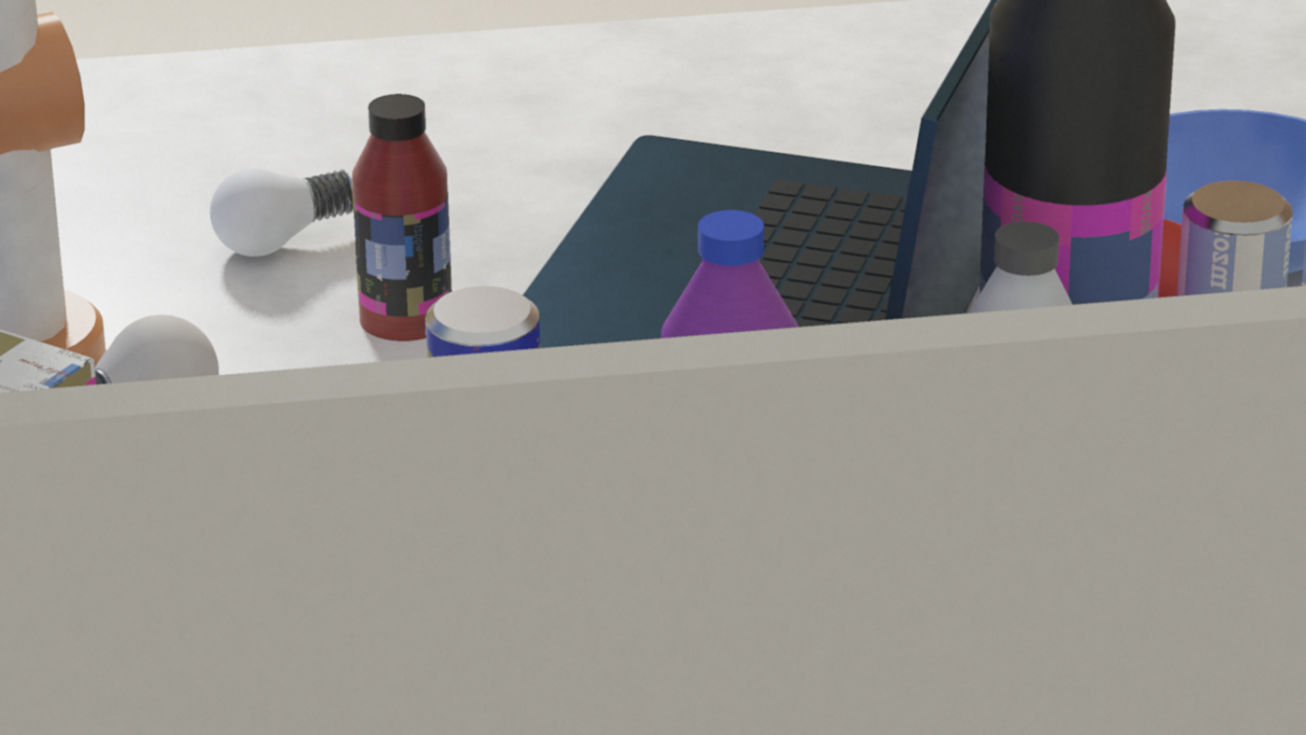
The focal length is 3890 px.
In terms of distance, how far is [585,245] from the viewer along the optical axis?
212.4cm

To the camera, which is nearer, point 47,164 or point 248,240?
point 47,164

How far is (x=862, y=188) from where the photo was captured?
2.18 metres

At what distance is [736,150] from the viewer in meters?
2.22

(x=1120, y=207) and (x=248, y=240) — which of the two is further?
(x=248, y=240)

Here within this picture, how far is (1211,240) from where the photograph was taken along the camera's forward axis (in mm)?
1887

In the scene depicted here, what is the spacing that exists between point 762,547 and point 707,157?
1009mm

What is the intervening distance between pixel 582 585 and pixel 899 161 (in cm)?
104.8

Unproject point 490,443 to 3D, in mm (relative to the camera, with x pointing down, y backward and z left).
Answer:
(23, -1189, 50)

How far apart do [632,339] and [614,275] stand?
0.234 ft

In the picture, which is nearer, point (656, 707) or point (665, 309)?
point (656, 707)

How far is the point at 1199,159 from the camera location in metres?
2.19

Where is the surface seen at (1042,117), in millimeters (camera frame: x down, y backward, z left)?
(-118, -1835, -184)

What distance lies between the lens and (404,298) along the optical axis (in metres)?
2.05

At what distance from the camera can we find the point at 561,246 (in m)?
2.12

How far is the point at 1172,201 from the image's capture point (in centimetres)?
217.4

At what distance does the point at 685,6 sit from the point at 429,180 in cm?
205.0
